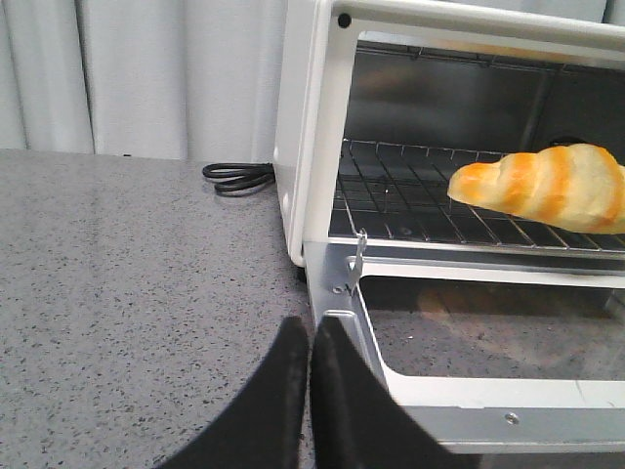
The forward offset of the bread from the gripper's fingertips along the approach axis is 20 centimeters.
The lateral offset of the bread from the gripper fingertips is 17 centimeters to the right.
